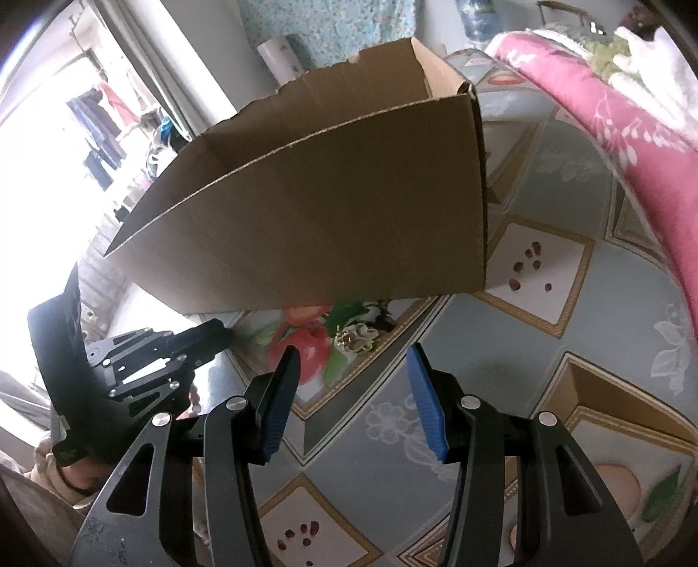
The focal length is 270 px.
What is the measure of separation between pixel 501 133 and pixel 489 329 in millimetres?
204

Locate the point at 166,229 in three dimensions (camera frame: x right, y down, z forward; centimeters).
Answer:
(-10.5, -3.2, 11.9)

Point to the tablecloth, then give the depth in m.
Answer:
(545, 349), 0.107 m

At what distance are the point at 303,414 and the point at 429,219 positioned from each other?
0.123 m

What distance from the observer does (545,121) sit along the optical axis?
0.606 feet

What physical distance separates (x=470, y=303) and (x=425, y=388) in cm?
7.0

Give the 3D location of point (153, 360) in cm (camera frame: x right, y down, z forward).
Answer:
(-13.9, 5.0, 14.0)

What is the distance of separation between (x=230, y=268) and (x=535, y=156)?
0.823 feet

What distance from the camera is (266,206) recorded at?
10.6 cm

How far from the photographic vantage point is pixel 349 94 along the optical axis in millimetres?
216

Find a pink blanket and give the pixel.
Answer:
(611, 109)

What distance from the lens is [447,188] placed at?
0.088 m

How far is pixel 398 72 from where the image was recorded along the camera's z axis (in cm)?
19.0

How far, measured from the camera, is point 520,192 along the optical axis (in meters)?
0.162

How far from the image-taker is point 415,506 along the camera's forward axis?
0.303ft

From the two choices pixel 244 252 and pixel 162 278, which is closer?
pixel 244 252

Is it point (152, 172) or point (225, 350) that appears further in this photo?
point (152, 172)

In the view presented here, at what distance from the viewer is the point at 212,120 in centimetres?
130.6

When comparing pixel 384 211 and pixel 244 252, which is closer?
pixel 384 211
